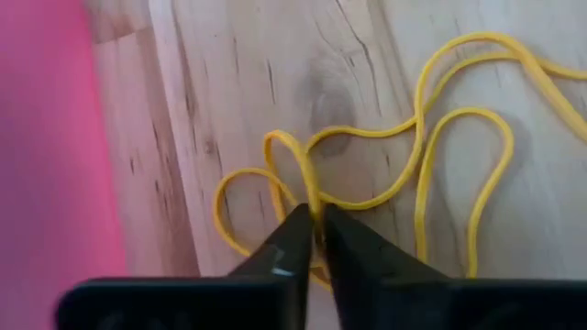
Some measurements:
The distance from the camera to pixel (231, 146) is 12.0 cm.
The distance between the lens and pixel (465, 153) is 10.4 cm.
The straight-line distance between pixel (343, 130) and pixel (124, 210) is 9.8 cm.
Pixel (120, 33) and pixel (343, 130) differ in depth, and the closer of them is pixel (343, 130).
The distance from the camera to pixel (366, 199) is 10.8 cm.
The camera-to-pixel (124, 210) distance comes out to 12.7 cm.
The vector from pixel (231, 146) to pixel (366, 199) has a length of 5.6 cm.
